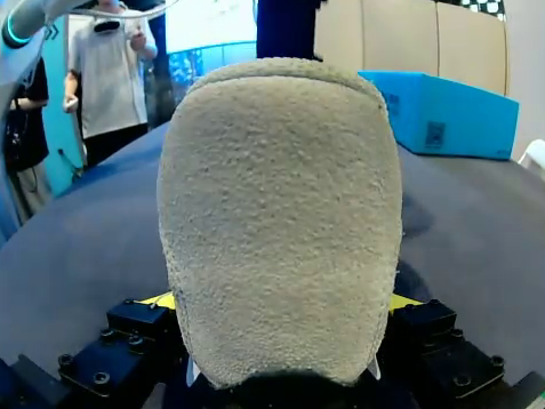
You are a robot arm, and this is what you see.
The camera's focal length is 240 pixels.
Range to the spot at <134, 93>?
Roughly 39.0 inches
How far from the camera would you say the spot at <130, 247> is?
Roughly 7.4 inches
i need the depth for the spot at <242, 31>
Roughly 57.7 inches
